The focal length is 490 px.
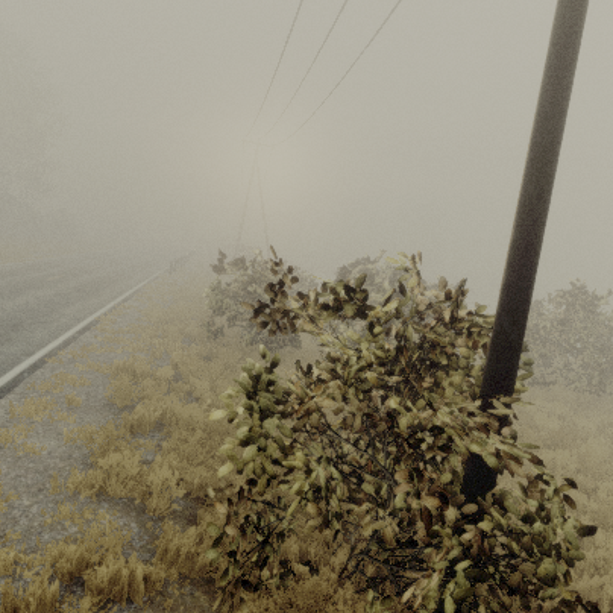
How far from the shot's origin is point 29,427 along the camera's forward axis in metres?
8.15

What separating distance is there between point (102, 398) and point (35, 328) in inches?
205

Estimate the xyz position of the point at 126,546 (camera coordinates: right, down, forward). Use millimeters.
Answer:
(-2023, 2666, 5704)

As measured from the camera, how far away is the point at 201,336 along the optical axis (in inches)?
607

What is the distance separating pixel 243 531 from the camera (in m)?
4.55

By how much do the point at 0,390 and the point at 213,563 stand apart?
686 centimetres

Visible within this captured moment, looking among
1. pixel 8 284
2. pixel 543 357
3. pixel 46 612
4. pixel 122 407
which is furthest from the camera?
pixel 8 284

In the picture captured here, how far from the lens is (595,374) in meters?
14.9

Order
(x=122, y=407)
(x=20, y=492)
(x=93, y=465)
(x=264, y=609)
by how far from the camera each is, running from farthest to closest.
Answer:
1. (x=122, y=407)
2. (x=93, y=465)
3. (x=20, y=492)
4. (x=264, y=609)

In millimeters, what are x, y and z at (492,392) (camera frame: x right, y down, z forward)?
(1619, 726, 4356)

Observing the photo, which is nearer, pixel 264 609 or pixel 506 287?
pixel 506 287

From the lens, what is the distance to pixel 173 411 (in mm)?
9103

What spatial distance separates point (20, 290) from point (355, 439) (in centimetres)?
1732

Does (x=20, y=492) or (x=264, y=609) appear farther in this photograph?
(x=20, y=492)

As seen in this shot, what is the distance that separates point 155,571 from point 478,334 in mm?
3920

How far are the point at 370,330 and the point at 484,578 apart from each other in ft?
6.67

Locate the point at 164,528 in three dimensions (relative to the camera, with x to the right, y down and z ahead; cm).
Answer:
(-157, 242, 561)

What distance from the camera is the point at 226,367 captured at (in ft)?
39.8

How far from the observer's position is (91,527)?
5.72 m

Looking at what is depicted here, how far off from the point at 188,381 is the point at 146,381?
4.37 ft

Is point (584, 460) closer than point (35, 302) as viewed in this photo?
Yes

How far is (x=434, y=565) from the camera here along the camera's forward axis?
12.6ft
